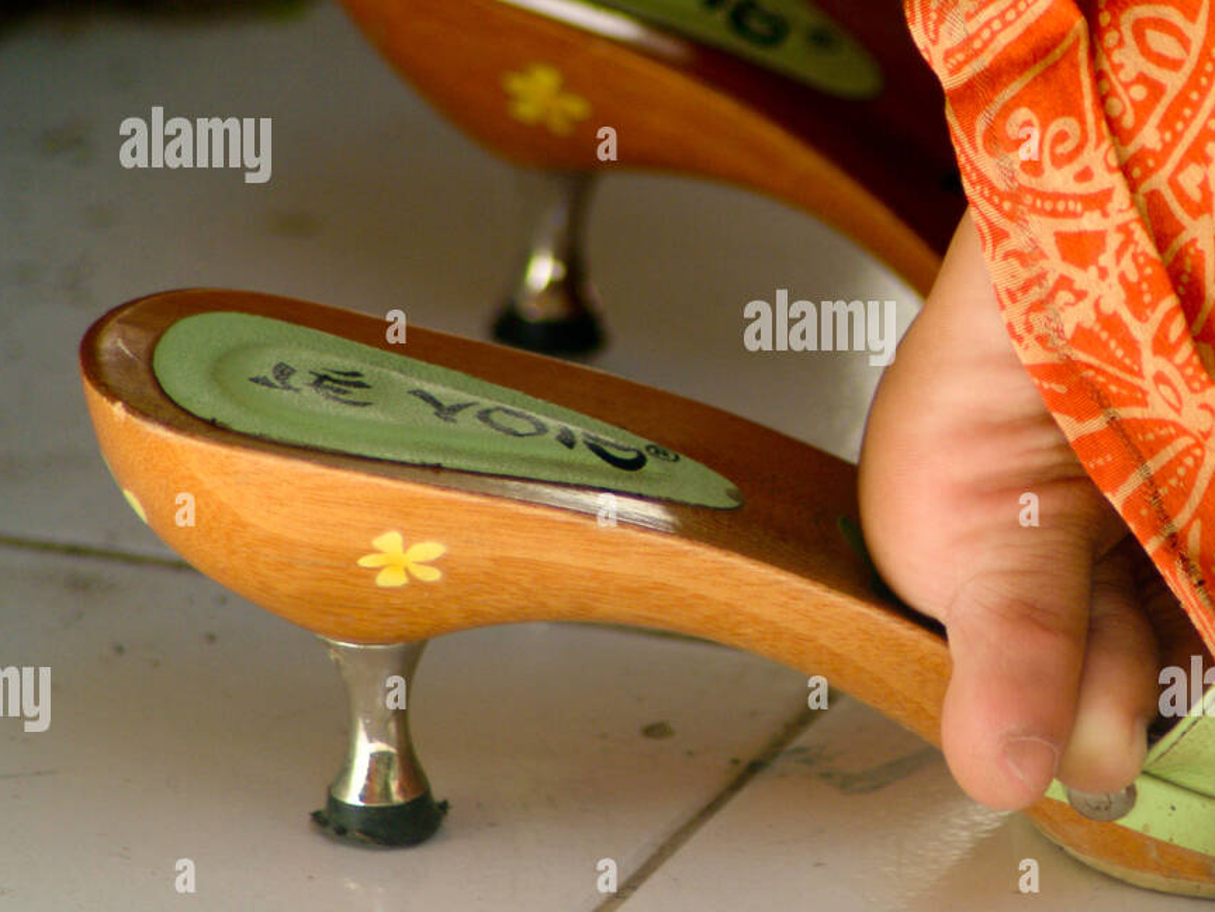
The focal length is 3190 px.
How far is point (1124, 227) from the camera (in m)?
0.466
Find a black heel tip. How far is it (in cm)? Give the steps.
Location: (381, 822)
Edge pixels: (312, 822), (443, 818)
Size in pixels = √((443 − 312)² + (822 − 818)²) = 131 px
True size ≈ 2.1 cm
Depth = focal length × true size / size in pixels = 3190 × 2.1 / 131 = 51.1 cm
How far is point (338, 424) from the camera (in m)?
0.492
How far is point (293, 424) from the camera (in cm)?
48.8
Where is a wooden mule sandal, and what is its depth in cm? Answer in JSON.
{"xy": [575, 538], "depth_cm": 49.0}
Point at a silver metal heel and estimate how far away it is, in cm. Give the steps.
Location: (380, 752)
Edge pixels: (376, 646), (383, 846)
Size in pixels = √((383 − 376)² + (846 − 646)²) = 200 px
True size ≈ 3.2 cm
Depth = focal length × true size / size in pixels = 3190 × 3.2 / 200 = 51.0 cm
